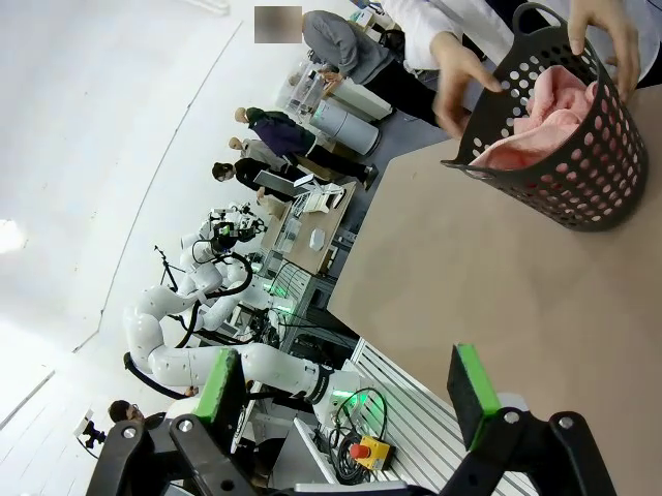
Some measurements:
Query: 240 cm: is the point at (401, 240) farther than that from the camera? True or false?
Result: false
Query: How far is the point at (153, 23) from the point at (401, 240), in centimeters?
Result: About 393.7 cm apart.
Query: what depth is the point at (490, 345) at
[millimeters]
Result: About 561 mm from the camera.
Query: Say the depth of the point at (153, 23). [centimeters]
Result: Its depth is about 318.1 cm.
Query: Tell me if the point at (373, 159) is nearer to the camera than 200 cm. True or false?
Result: false
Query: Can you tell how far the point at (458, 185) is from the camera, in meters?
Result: Depth: 0.845 m.
